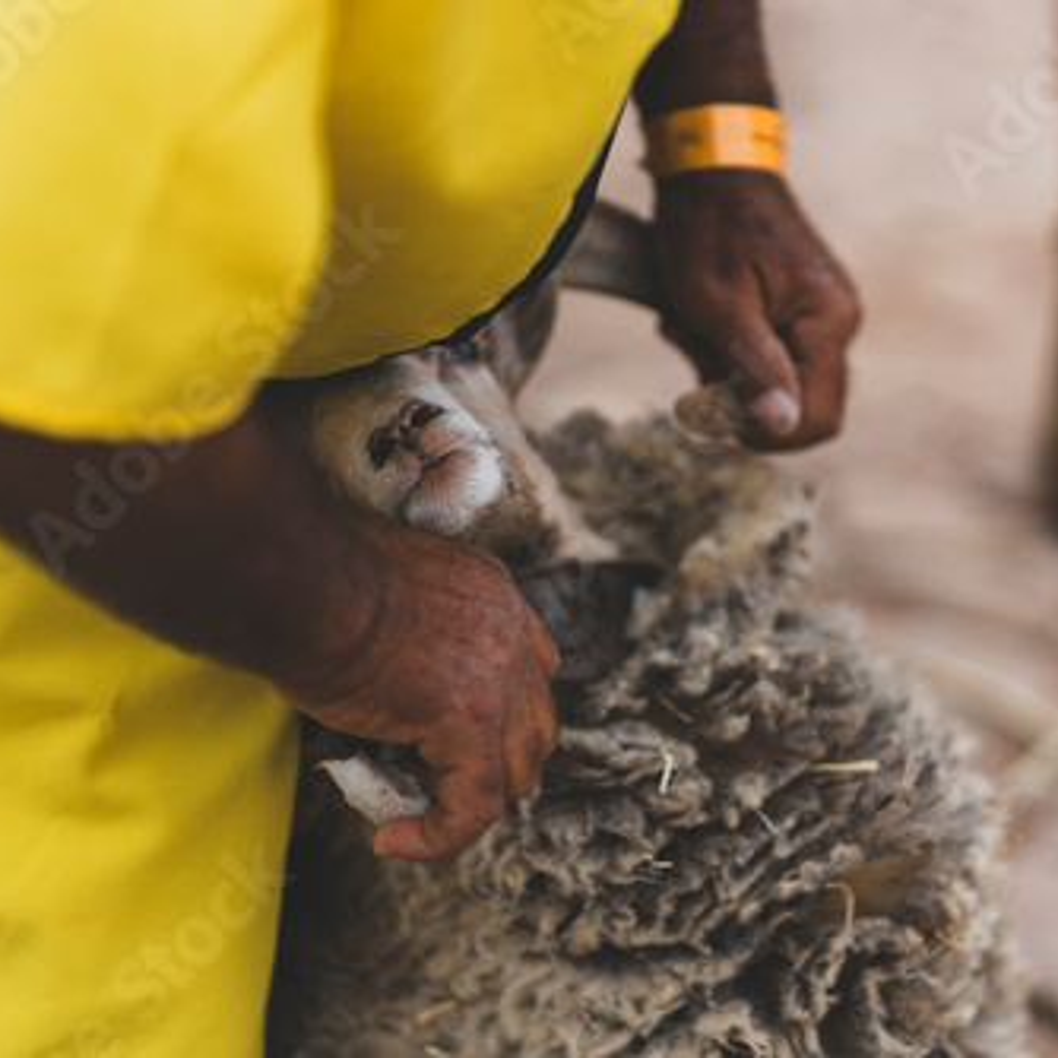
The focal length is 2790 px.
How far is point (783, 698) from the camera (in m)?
1.24
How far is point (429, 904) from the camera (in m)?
1.26
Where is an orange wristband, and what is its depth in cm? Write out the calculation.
Position in the image: (717, 140)
Endpoints: (647, 140), (783, 137)
Span in pixels = sqrt((783 - 647)**2 + (140 - 137)**2) = 136 px
True span ~ 6.5 cm
Distance from the camera = focal length * true span / span in pixels = 2790 * 6.5 / 136 = 133.3 cm
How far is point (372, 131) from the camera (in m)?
0.98
